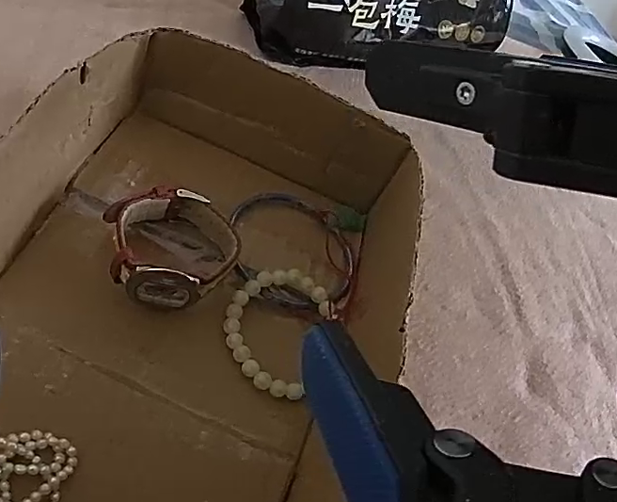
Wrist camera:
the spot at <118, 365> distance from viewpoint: 0.23 m
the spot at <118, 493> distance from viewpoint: 0.20 m
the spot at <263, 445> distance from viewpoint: 0.23 m
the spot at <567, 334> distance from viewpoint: 0.35 m
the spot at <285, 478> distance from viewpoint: 0.23 m
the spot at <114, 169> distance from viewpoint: 0.29 m
